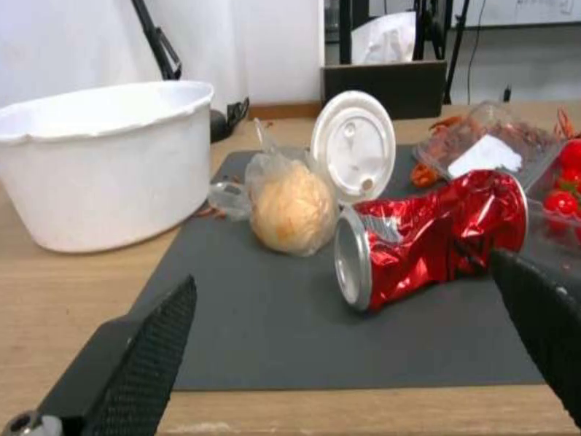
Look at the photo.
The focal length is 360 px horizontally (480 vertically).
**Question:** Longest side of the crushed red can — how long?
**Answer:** The true length of the crushed red can, not its pixel size, is 14.0 cm.

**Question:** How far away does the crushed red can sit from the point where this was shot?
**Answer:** Measured from the camera, the crushed red can is 24.1 cm away.

